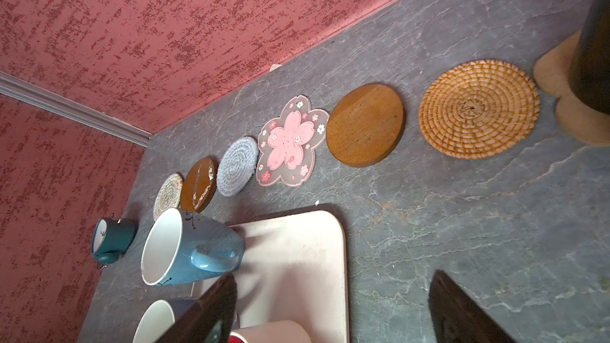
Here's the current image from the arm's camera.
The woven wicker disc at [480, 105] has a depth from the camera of 245 mm.
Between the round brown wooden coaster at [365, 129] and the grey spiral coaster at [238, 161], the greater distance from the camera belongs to the grey spiral coaster.
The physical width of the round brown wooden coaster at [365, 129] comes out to 108 mm.
